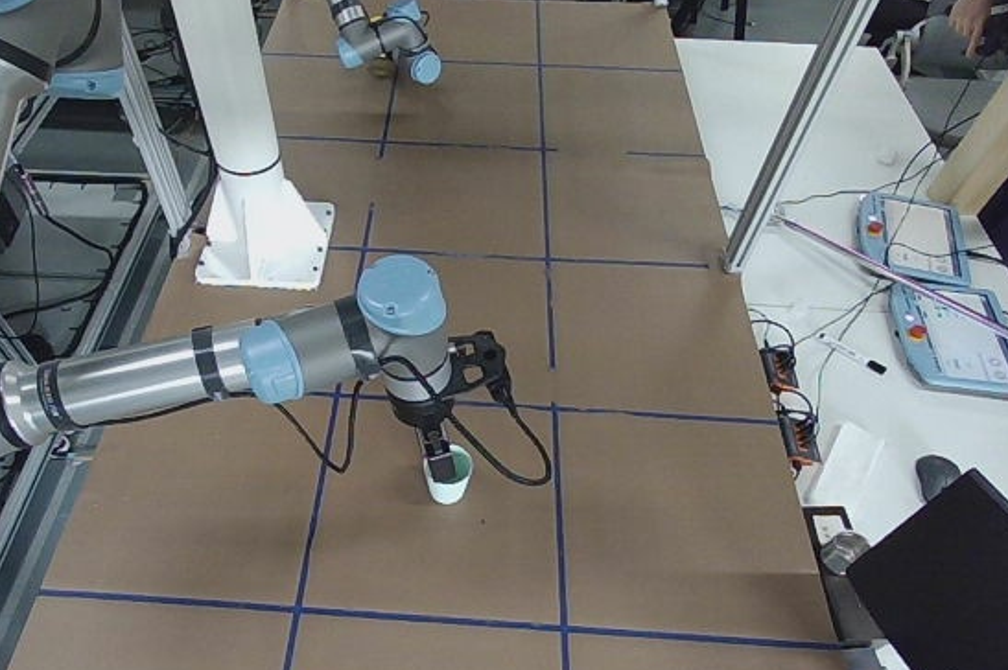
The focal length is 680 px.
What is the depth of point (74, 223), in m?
2.569
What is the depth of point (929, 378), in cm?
138.7
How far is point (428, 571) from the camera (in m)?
1.058
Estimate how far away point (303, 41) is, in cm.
200.7
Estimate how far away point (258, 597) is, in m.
1.032
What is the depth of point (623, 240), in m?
1.505
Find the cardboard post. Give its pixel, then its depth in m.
(983, 157), 1.597 m
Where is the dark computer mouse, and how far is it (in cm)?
(933, 472), 125.4 cm
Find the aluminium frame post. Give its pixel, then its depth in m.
(806, 126), 1.148 m
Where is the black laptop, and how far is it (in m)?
(944, 584), 0.825 m
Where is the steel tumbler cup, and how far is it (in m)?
(841, 551), 1.088 m
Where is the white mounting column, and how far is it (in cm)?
(257, 229), 136.0 cm
